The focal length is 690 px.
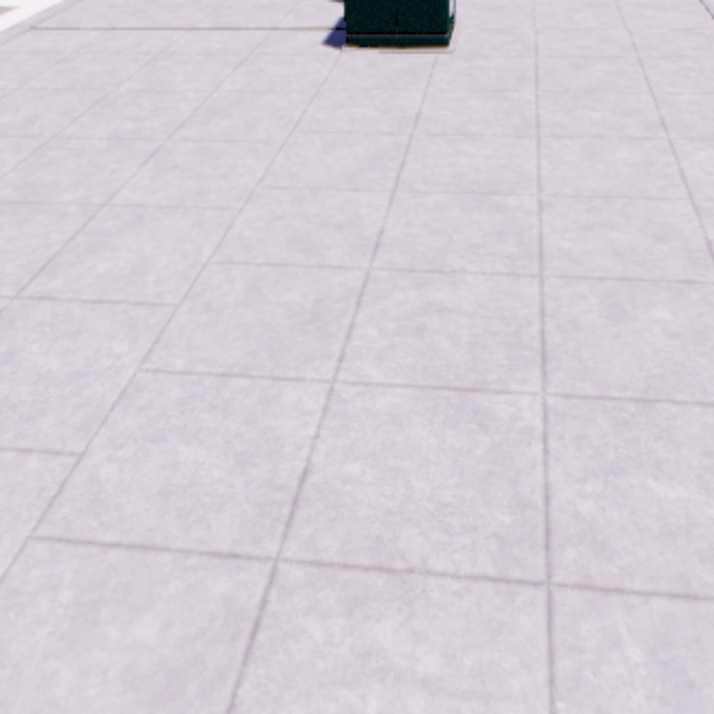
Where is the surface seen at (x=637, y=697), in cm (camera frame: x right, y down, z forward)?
(110, 134, 257)

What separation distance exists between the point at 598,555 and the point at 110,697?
2.16m

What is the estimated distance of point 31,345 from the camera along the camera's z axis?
4744 millimetres

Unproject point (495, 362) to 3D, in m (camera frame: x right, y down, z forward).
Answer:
(0.87, 0.04, 4.17)

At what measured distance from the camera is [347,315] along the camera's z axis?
4.68 metres

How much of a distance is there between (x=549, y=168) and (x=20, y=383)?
4.59 metres

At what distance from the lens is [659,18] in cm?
956

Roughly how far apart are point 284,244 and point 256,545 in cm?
280

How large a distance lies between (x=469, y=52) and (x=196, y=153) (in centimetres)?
405

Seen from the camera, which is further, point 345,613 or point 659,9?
point 659,9

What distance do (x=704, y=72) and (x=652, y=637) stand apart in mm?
7335

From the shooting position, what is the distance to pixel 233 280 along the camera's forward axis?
5.13 m

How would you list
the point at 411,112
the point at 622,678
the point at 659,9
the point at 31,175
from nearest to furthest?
1. the point at 622,678
2. the point at 31,175
3. the point at 411,112
4. the point at 659,9

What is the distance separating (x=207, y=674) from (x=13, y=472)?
1728mm

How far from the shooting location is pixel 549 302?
15.1 ft

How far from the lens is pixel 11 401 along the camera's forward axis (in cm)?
432

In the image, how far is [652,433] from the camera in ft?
11.8

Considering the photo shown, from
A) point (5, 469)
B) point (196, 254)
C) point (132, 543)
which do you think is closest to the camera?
point (132, 543)

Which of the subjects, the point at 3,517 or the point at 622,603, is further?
the point at 3,517

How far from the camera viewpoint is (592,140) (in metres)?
6.55

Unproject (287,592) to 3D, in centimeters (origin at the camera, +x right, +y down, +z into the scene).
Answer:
(-30, 106, 310)

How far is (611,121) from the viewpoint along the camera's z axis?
6.88m
